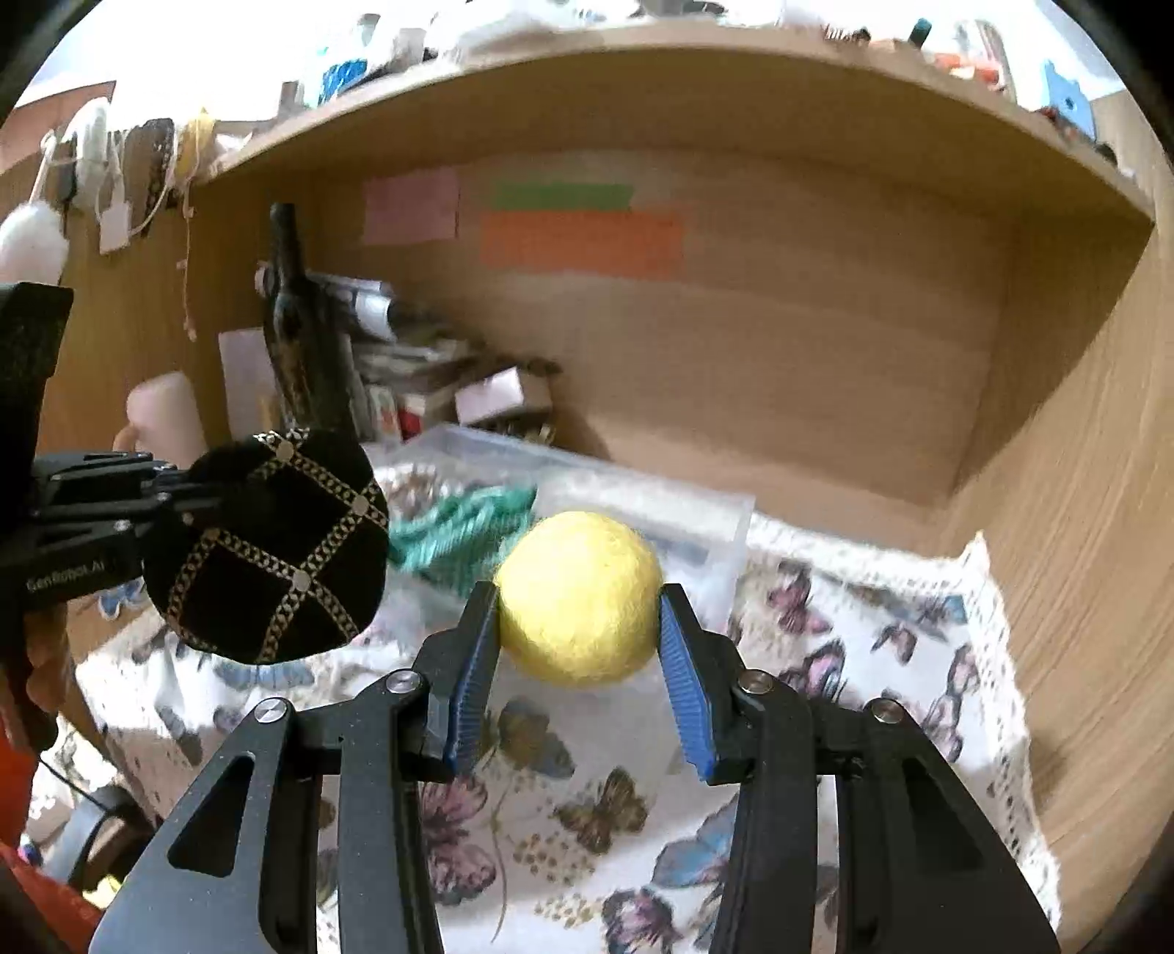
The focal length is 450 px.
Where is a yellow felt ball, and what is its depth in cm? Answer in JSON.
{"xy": [580, 594], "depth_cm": 10.7}
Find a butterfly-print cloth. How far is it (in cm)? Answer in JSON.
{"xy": [844, 660], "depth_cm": 24.0}
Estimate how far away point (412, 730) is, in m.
0.07
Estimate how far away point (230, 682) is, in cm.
20.2
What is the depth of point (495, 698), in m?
0.23
